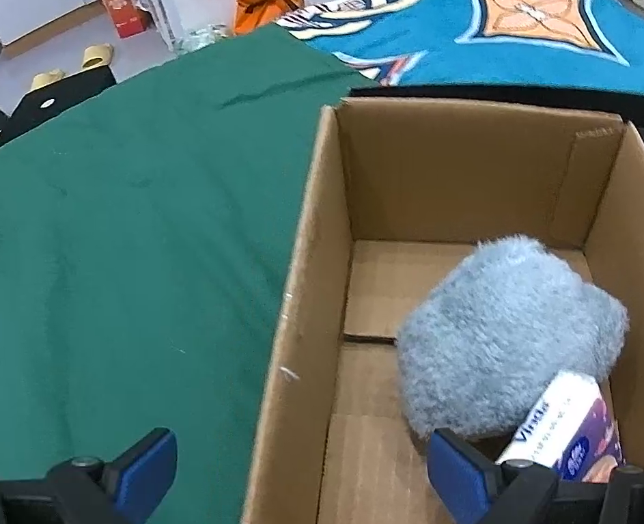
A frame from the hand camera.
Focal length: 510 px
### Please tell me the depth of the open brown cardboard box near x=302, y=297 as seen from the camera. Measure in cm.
It's roughly 16.9 centimeters from the lens.

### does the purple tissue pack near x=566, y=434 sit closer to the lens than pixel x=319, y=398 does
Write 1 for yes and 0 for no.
1

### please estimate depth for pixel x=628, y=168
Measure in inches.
Estimated at 8.1 inches.

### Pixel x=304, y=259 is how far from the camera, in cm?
17.5 centimeters.

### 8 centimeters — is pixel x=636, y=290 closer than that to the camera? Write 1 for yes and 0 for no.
0

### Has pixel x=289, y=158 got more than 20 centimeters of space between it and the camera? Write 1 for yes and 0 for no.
1

